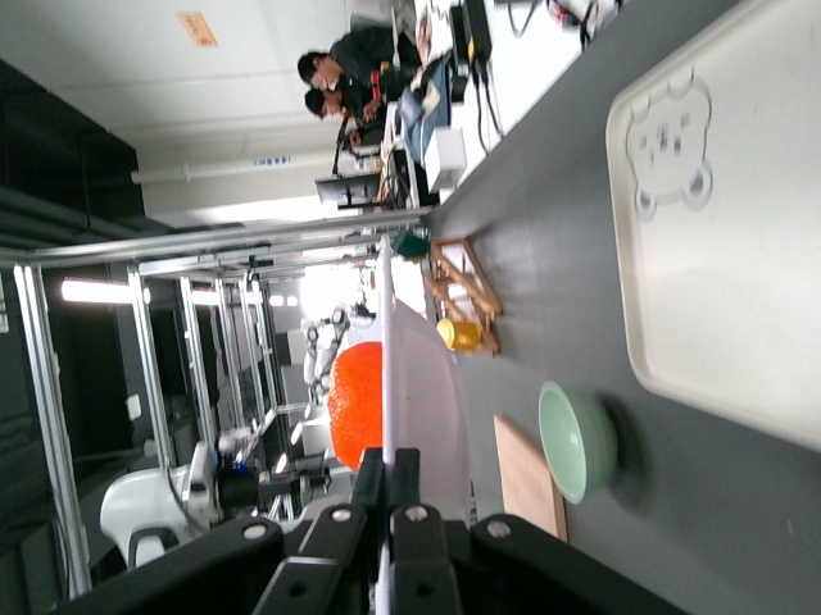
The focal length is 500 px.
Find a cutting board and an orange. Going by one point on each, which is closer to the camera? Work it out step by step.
Cutting board: at (531, 493), depth: about 86.6 cm
Orange: at (354, 396), depth: about 22.3 cm
Compare the depths: 22.3 < 86.6
Closer: orange
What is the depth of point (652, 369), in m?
0.459
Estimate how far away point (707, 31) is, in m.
0.342
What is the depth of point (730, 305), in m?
0.353
